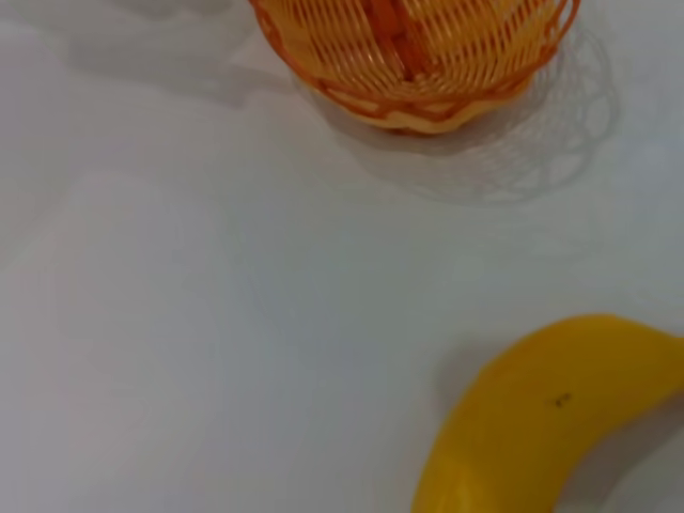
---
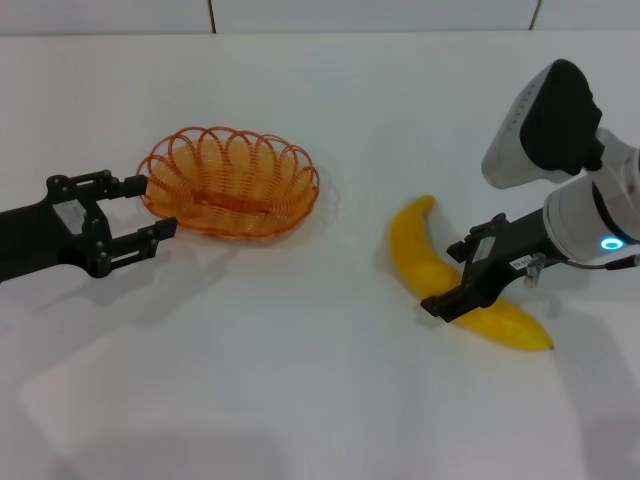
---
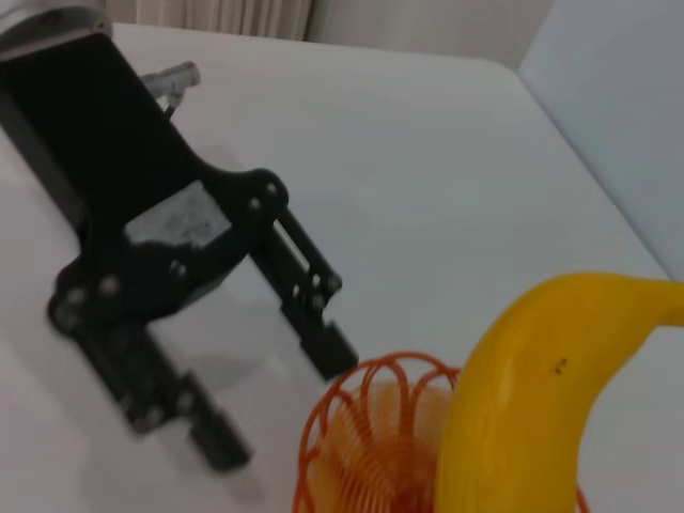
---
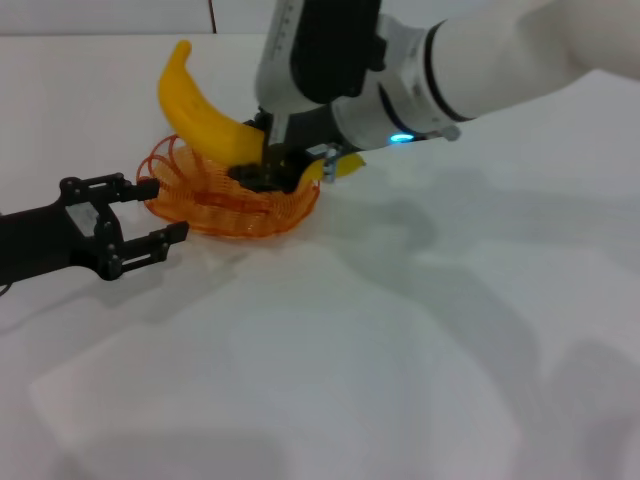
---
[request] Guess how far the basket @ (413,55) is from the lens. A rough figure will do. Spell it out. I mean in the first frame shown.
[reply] two hundred seventy-four millimetres
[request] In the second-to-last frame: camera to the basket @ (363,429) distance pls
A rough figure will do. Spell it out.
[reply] two hundred ninety millimetres
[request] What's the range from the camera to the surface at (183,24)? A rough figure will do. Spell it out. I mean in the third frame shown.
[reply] one thousand one hundred ninety-eight millimetres
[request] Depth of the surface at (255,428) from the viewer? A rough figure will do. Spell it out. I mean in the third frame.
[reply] two hundred ninety-nine millimetres
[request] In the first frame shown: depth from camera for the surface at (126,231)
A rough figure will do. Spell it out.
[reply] two hundred fifty-one millimetres
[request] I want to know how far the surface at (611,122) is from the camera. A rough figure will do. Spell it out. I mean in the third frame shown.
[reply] five hundred seventeen millimetres
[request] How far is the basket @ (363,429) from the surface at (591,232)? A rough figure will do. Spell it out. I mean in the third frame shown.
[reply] two hundred sixty-four millimetres
